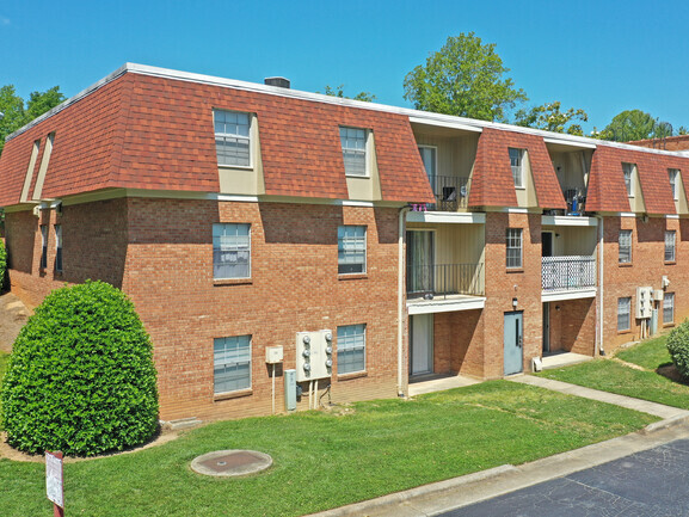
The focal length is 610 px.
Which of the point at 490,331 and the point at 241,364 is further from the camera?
the point at 490,331

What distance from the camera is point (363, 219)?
1711cm

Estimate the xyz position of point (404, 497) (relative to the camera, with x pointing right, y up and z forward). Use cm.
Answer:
(99, -396, 1012)

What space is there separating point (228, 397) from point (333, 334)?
11.2ft

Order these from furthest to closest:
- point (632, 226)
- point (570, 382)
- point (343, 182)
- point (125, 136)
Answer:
point (632, 226), point (570, 382), point (343, 182), point (125, 136)

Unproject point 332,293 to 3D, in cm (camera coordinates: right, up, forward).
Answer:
(-32, -94, 1658)

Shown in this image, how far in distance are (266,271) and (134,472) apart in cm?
621

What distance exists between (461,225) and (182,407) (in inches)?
445

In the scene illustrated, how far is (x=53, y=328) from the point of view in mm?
11243

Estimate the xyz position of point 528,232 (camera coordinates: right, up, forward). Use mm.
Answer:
(6446, 921, 21319)

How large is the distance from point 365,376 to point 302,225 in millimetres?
4770

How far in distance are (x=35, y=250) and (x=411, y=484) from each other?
15.8 m

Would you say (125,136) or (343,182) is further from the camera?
(343,182)

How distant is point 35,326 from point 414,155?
11026mm

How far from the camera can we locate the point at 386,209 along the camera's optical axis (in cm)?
1757

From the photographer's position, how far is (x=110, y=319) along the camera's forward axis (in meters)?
11.6

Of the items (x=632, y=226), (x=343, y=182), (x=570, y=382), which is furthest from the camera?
(x=632, y=226)

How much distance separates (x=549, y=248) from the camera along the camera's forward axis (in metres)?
24.9

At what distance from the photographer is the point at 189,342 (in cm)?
1413

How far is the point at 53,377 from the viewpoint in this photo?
35.7ft

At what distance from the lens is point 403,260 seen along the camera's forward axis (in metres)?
18.0

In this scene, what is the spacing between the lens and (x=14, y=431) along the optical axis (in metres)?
11.2

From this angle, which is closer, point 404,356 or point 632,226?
point 404,356
